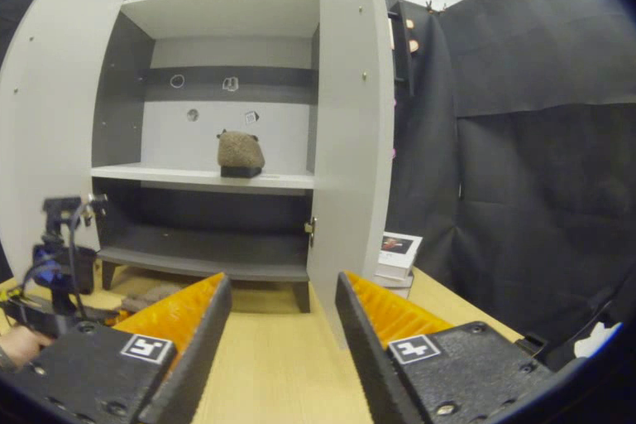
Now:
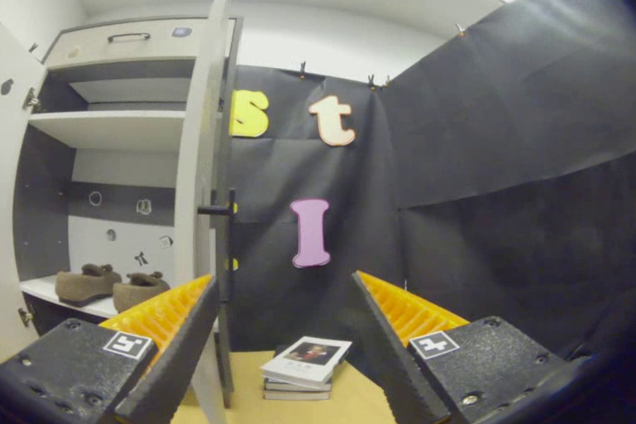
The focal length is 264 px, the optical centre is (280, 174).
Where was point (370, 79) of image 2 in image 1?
[428, 4]
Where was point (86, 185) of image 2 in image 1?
[166, 70]
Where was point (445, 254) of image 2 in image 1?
[498, 164]
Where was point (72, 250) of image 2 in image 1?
[145, 136]
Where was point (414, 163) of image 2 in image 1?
[472, 78]
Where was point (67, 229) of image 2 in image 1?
[142, 115]
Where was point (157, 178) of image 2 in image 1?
[244, 58]
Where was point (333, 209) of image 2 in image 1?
[400, 110]
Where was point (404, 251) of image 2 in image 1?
[461, 156]
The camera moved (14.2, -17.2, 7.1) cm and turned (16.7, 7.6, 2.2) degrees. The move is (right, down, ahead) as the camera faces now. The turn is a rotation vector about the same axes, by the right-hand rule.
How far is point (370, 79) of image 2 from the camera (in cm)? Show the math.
Same point in image 1: (428, 4)
Lens distortion: too large to triangulate
Depth ≈ 127.7 cm
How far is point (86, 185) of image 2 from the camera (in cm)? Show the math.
Same point in image 1: (166, 70)
Lens distortion: too large to triangulate
Depth ≈ 64.4 cm
